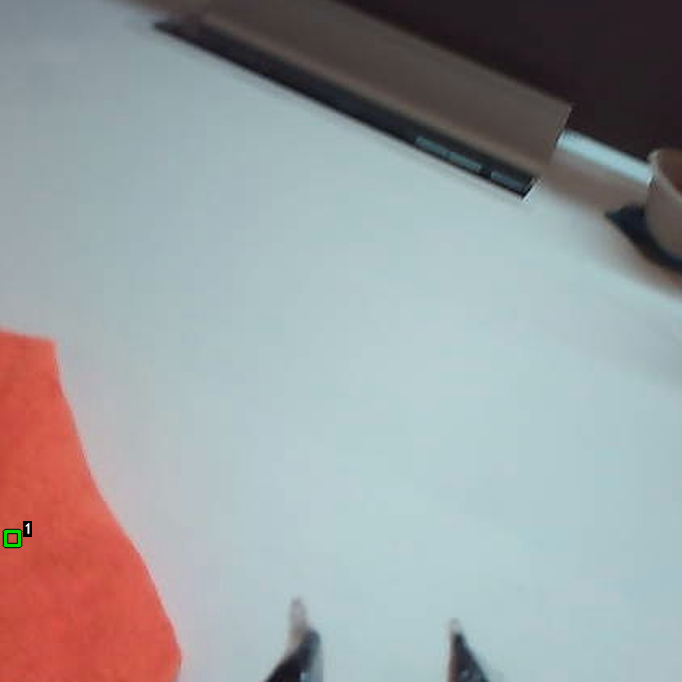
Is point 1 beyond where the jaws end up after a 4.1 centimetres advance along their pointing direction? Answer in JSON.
{"estimate": true}

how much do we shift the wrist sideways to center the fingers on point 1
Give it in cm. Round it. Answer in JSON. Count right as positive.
{"right_cm": -12}

